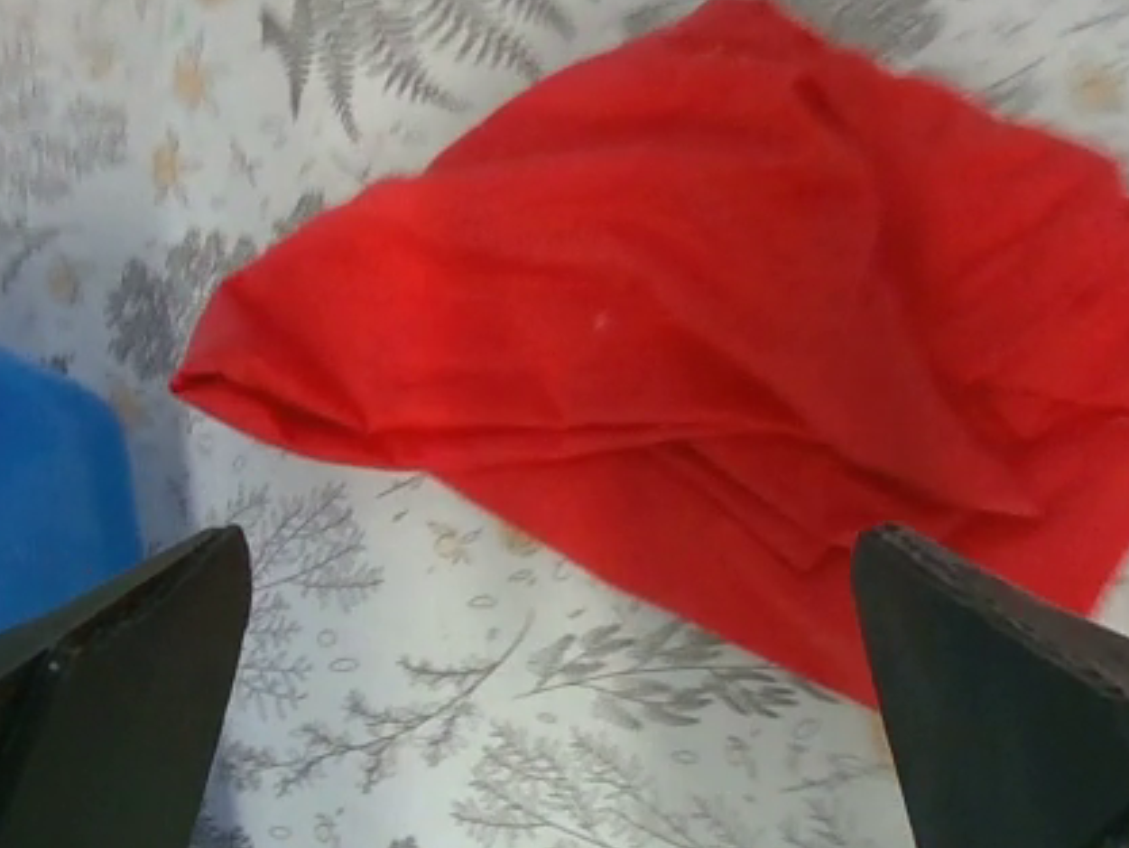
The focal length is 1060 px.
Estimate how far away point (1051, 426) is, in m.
0.320
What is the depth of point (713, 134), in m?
0.313
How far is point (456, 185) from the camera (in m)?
0.344
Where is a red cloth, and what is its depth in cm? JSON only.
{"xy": [743, 299], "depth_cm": 31.5}
